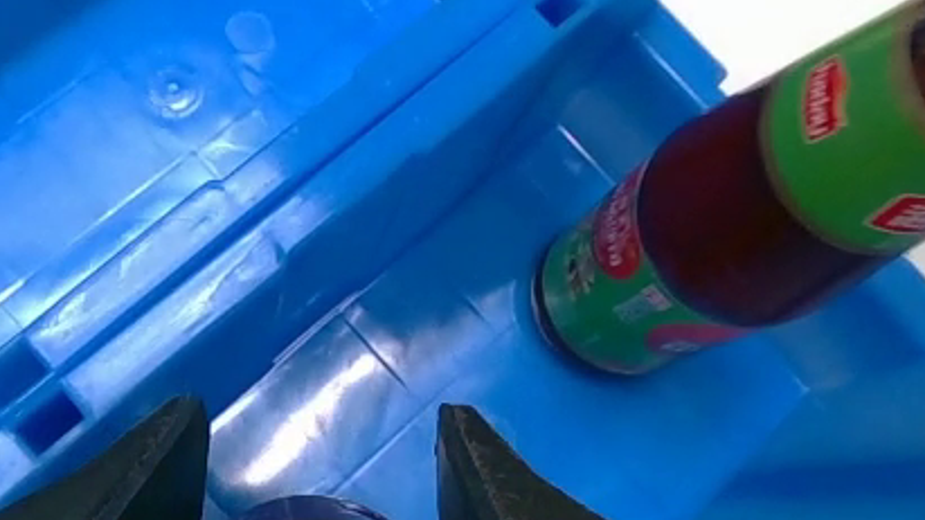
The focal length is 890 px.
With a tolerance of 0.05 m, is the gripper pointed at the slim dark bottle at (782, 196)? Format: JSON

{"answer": false}

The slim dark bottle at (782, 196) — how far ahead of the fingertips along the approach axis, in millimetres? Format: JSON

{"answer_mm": 42}

